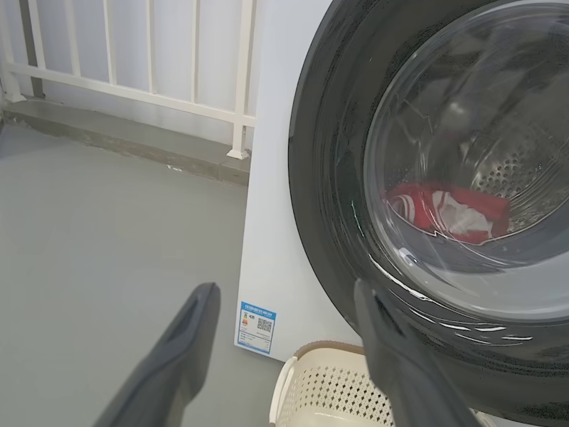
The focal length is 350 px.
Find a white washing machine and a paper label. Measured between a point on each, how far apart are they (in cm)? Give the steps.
White washing machine: at (403, 172), depth ≈ 46.0 cm
Paper label: at (258, 318), depth ≈ 56.9 cm
Offset across the image ≈ 30.3 cm
Depth offset = 56.9 − 46.0 = 10.9 cm
Total distance = √(offset across the image² + depth offset²) = √(30.3² + 10.9²) = 32.2 cm
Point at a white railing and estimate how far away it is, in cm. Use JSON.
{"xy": [242, 121], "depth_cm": 115.8}
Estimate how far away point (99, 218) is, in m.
0.911
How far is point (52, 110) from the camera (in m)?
1.286
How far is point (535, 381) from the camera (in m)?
0.433
